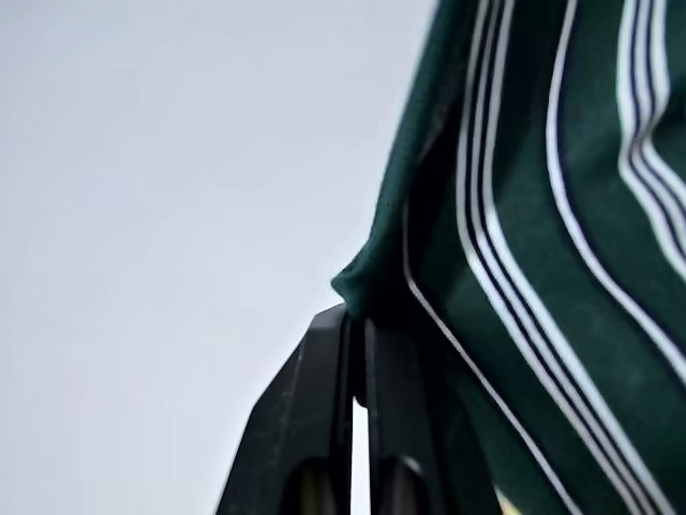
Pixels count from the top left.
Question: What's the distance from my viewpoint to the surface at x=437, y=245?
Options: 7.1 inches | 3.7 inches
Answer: 3.7 inches

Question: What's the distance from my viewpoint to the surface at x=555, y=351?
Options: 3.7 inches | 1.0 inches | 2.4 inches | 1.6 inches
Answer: 3.7 inches

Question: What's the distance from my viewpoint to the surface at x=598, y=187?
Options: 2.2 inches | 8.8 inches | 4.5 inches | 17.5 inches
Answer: 4.5 inches

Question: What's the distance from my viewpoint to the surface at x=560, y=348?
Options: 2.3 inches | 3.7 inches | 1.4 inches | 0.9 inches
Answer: 3.7 inches

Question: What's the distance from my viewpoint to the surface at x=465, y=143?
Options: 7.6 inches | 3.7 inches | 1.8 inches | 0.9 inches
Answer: 3.7 inches

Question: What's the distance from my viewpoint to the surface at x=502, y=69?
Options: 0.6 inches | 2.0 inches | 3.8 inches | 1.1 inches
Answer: 3.8 inches

